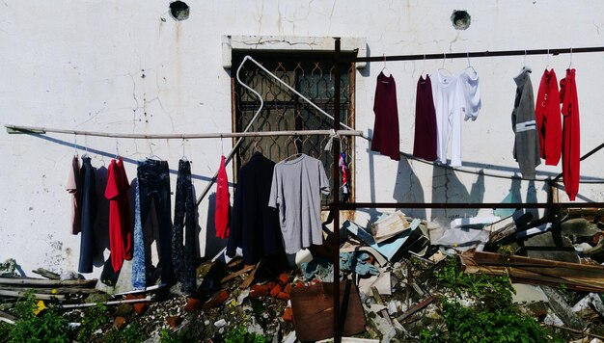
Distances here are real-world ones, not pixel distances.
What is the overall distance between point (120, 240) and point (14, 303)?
4.78 feet

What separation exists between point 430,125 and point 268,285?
244 cm

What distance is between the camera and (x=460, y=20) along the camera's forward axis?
541 cm

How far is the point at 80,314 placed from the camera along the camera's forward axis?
183 inches

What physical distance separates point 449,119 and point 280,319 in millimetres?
2666

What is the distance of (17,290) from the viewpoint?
4785 millimetres

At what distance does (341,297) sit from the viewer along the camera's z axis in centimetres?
449

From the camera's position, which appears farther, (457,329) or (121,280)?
(121,280)

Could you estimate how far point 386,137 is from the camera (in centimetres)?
436

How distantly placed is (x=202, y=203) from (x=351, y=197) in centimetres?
188

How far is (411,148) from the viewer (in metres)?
5.51

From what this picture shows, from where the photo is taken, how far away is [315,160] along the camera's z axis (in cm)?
445

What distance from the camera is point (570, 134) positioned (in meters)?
4.10

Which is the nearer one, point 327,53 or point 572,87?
point 572,87

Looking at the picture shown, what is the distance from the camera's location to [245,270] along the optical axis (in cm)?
502

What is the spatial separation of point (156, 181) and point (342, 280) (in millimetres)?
2334

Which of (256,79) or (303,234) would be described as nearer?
(303,234)

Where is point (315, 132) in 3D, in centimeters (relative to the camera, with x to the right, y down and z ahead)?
(13, -38, 418)

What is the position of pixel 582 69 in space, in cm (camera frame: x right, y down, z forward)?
(363, -132, 555)

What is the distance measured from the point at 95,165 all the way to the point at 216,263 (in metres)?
1.88

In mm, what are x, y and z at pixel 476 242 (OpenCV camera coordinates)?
(2080, 847, 5125)
